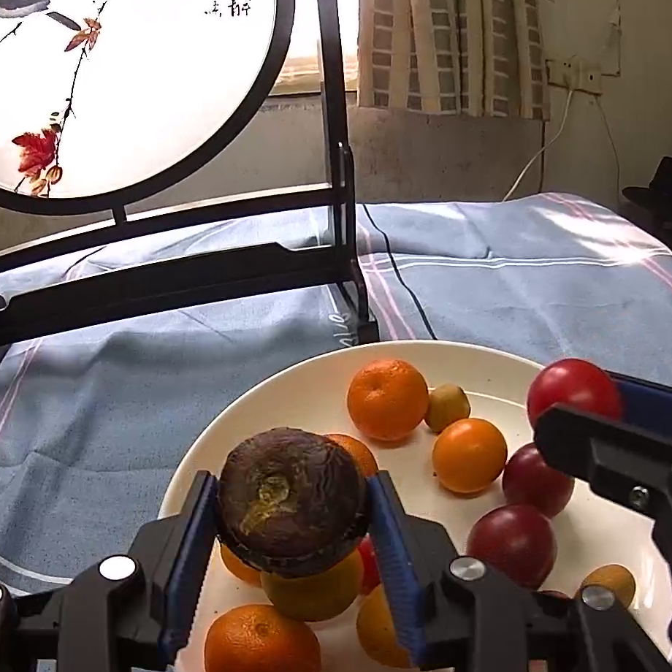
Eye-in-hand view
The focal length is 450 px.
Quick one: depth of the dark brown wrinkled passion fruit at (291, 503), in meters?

0.105 m

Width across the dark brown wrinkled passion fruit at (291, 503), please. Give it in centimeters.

3.7 cm

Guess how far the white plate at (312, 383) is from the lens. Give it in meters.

0.263 m

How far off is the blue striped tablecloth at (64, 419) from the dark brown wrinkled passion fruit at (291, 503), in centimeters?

23.5 cm

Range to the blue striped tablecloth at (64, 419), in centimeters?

28.1 cm

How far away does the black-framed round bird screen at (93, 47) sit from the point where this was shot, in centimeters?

22.5 cm

